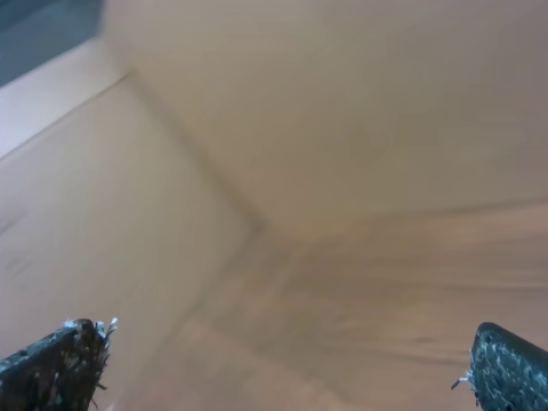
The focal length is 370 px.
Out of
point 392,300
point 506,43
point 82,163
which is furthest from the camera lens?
point 82,163

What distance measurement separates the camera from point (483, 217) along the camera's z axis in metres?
0.579

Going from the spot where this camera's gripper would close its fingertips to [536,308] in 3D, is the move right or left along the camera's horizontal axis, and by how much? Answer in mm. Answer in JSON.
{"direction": "right", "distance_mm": 299}

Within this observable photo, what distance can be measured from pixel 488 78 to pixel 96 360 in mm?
515

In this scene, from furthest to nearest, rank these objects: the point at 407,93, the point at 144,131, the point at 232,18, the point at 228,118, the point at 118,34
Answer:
the point at 144,131, the point at 118,34, the point at 228,118, the point at 232,18, the point at 407,93

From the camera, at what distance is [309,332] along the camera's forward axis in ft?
2.179

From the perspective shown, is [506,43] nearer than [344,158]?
Yes

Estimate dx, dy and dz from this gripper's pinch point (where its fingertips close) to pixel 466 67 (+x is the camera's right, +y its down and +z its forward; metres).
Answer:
(0.242, -0.211, 0.363)

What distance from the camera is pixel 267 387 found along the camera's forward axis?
631mm

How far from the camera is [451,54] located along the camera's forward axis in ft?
1.502

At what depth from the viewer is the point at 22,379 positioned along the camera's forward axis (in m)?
0.068

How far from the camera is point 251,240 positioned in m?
1.238

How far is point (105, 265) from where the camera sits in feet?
3.618

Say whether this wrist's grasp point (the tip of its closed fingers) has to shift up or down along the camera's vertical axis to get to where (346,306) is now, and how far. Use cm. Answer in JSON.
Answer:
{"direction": "down", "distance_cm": 14.5}

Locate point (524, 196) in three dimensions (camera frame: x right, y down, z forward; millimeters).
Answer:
(378, -13, 533)

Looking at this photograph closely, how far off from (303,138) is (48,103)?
767 millimetres

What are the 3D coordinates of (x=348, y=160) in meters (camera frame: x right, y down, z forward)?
(0.152, -0.091, 0.741)

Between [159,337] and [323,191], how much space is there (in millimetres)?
689

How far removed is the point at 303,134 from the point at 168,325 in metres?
0.755

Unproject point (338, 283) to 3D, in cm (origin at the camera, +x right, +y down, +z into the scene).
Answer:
(12.7, 15.2, 71.8)

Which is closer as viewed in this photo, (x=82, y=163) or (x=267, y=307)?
(x=267, y=307)

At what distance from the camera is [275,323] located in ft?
2.505

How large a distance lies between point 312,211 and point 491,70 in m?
0.607

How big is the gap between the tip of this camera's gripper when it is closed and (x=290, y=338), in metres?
0.633

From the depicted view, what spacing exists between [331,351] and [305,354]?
57 millimetres

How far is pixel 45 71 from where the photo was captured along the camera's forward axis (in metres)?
1.071

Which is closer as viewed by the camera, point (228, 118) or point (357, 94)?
point (357, 94)
